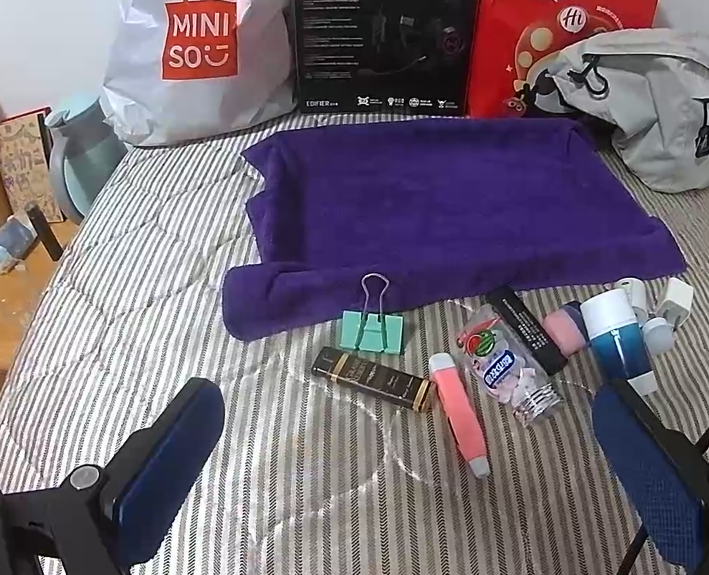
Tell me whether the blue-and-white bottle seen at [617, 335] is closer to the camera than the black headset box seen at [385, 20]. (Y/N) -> Y
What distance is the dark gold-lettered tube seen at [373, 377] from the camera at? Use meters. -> 0.280
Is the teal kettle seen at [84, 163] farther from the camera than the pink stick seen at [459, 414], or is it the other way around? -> teal kettle
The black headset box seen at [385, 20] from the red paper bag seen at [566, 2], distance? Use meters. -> 0.211
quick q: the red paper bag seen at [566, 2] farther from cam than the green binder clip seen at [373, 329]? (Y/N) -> Y
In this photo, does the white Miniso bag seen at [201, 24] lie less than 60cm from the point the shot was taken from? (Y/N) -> Y
